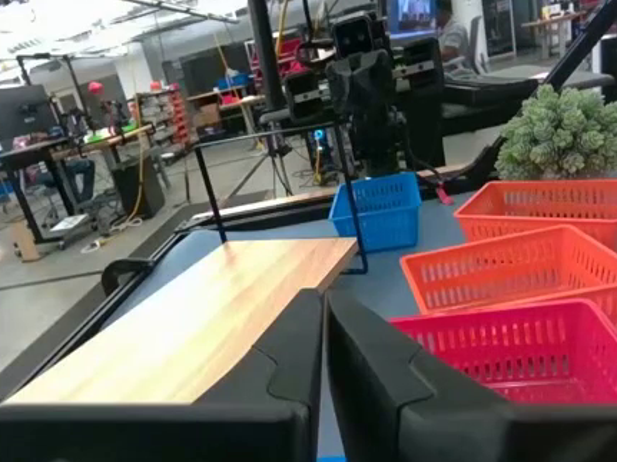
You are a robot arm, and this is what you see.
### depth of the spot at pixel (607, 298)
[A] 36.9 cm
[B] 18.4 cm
[A] 36.9 cm

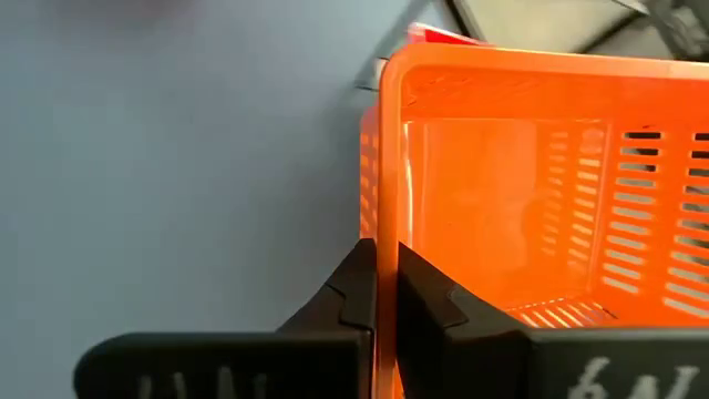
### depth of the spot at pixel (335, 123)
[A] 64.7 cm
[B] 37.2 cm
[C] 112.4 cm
[B] 37.2 cm

